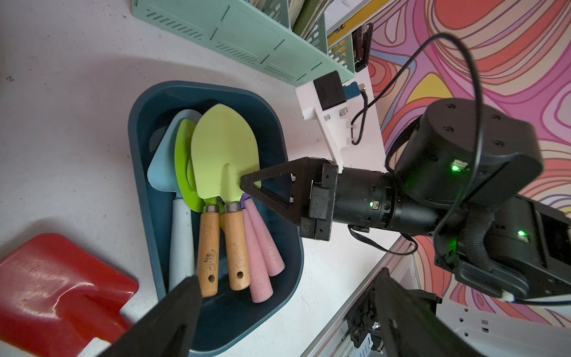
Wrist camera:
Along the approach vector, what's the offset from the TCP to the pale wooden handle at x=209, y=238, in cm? 10
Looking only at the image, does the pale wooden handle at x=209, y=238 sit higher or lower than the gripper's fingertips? higher
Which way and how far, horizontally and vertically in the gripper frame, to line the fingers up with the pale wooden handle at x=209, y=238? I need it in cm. left: 8 / down: 7
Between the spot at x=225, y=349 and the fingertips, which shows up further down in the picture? the spot at x=225, y=349
